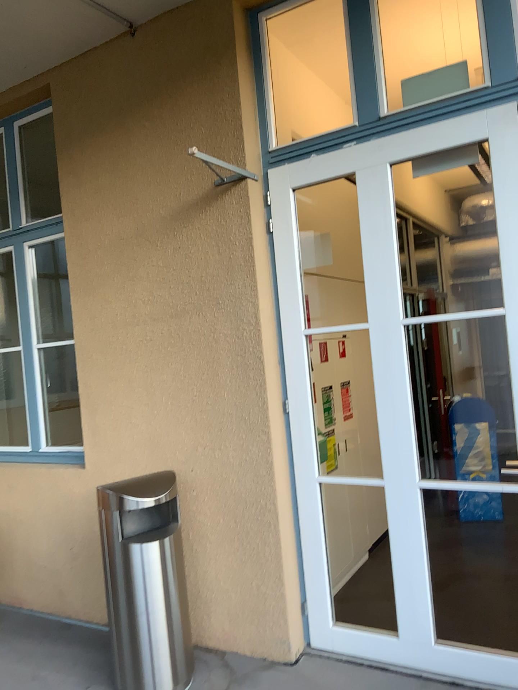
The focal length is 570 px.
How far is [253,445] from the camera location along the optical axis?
3029 mm

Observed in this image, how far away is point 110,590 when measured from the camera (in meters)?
2.73

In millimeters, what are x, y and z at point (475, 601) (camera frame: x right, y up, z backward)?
(1310, -1592, -3463)

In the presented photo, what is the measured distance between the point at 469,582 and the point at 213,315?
2501 mm

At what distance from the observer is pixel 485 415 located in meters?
4.99

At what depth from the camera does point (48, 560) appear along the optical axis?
386 centimetres

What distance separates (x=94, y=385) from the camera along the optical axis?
3588 millimetres

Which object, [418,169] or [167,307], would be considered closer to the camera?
[418,169]

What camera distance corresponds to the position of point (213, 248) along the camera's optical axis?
3127 mm

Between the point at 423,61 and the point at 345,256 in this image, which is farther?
the point at 345,256

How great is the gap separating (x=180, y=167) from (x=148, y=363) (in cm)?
114

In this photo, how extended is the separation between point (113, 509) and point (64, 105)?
2.55 meters

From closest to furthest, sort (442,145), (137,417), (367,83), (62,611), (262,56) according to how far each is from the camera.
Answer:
(442,145), (367,83), (262,56), (137,417), (62,611)

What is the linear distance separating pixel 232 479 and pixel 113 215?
5.65ft

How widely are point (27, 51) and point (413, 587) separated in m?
3.67

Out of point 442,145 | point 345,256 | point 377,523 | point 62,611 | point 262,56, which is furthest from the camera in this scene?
point 345,256

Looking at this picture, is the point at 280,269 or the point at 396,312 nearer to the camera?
the point at 396,312

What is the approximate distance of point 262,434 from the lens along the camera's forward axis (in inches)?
118

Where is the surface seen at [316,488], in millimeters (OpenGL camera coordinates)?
(311, -811, -3090)

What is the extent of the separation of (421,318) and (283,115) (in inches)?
81.2

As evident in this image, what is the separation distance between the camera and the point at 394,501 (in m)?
2.80

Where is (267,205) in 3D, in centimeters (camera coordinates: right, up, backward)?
(5, 72, -311)

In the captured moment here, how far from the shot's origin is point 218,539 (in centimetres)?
316
